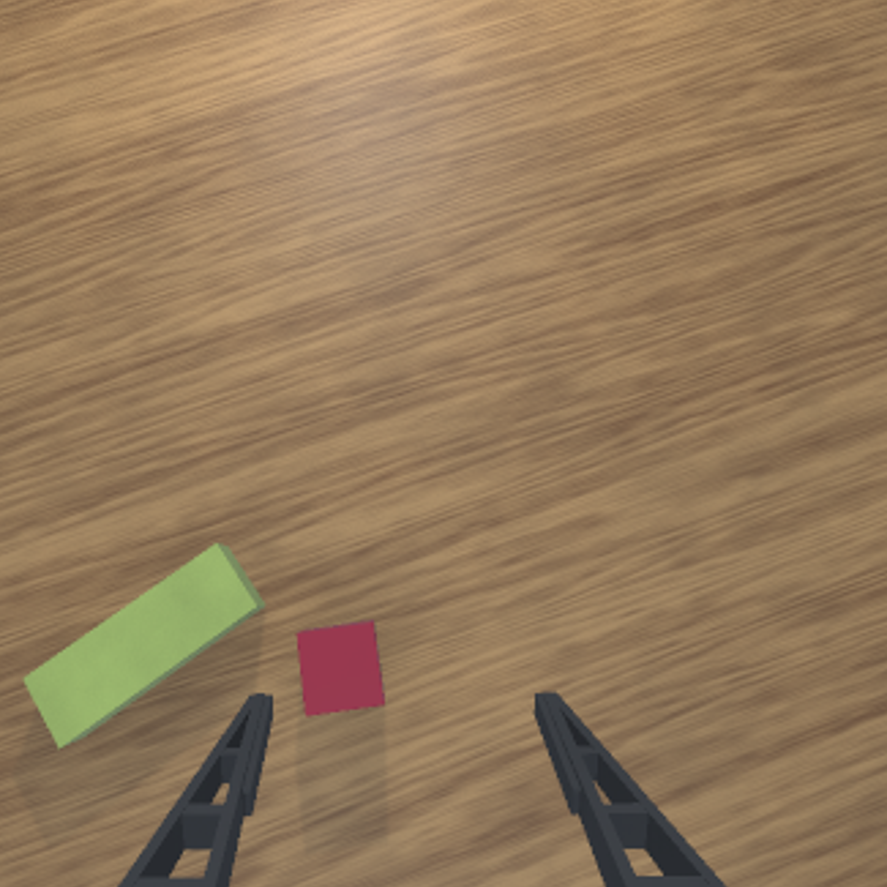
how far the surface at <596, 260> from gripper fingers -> 27.3 centimetres.
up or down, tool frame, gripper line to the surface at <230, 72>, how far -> 22.3 centimetres up.
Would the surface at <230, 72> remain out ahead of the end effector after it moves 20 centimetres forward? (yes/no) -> Yes.
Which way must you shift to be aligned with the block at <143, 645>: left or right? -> Left.
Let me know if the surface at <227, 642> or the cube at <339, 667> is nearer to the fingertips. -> The cube at <339, 667>.
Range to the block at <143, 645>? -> 29.3 centimetres.
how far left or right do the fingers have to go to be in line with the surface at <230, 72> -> 9.2 centimetres to the left.
